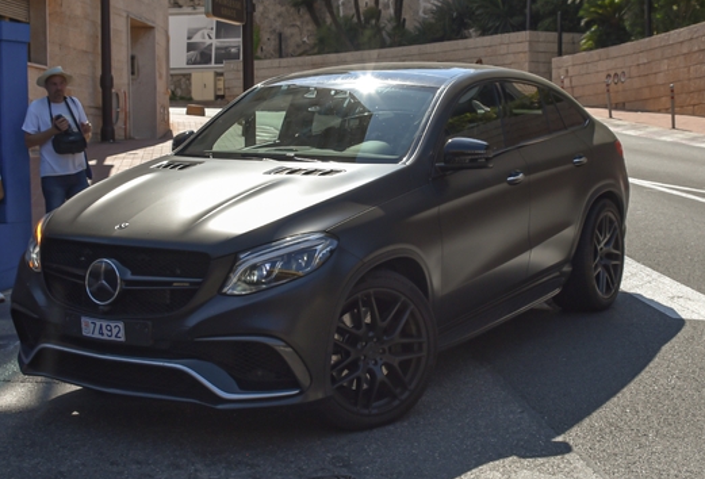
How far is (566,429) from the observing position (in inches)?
181

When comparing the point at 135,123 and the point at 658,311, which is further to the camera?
the point at 135,123

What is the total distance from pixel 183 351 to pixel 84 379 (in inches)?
22.5

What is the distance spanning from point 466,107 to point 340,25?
1873 inches

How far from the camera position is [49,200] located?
8723 millimetres

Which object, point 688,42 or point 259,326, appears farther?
point 688,42

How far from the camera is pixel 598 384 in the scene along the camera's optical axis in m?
5.29

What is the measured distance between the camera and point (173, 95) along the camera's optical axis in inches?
2061

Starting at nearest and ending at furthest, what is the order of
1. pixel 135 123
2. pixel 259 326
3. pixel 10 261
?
1. pixel 259 326
2. pixel 10 261
3. pixel 135 123

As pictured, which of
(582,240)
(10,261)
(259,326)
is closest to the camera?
(259,326)

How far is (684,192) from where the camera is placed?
13.7m

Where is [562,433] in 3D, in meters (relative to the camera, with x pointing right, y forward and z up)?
(0.88, 4.54, -0.81)

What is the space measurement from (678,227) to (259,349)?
7.39m

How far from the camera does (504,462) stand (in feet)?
13.7

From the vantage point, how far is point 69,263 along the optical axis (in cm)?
460

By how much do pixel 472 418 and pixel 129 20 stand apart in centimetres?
1952

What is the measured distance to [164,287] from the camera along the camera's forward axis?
429 cm

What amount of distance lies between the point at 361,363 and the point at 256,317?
59cm

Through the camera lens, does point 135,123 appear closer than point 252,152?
No

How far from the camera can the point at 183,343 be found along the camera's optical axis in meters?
4.22

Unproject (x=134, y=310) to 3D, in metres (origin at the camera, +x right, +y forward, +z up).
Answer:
(-0.88, 4.34, -0.29)

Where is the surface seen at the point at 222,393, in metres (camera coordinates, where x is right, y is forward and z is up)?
(-0.50, 4.19, -0.59)

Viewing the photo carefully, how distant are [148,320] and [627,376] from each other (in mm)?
2499
